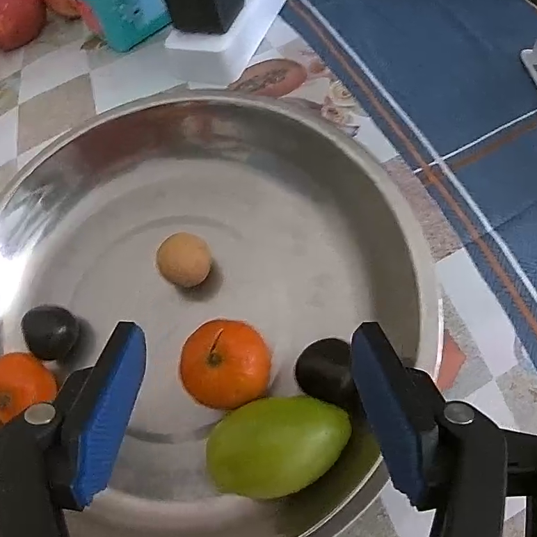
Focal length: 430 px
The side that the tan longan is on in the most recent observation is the left.
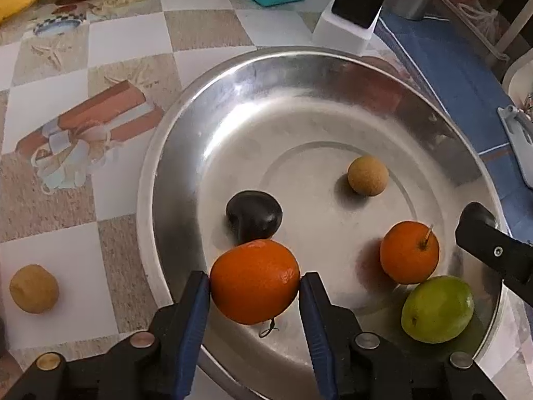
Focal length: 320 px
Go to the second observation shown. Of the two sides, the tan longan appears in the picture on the right.
